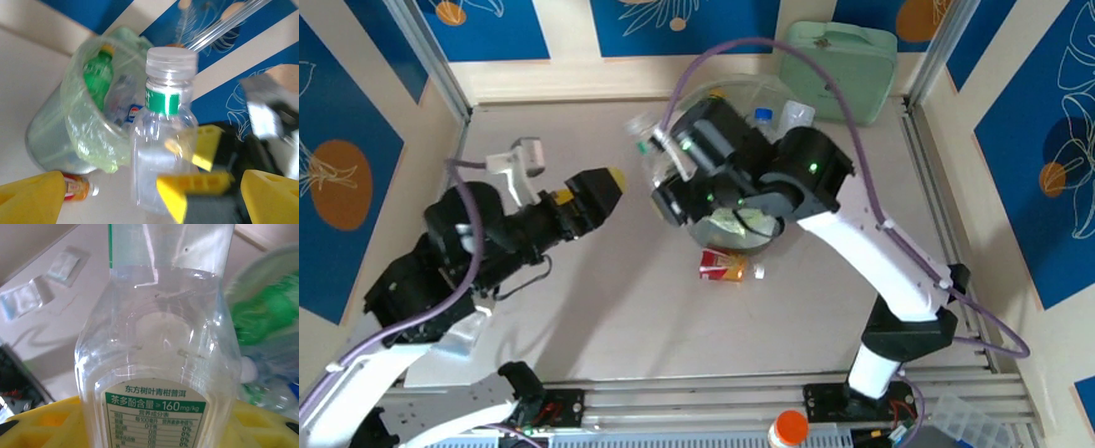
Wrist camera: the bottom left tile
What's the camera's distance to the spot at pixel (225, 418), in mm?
66 mm or so.
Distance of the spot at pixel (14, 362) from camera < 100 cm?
yep
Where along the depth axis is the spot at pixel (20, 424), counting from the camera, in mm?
61 mm.
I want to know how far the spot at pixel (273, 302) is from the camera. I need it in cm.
It's about 22.5 cm away.
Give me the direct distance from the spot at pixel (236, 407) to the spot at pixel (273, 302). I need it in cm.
Approximately 20.4 cm.
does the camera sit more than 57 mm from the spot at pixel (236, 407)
yep
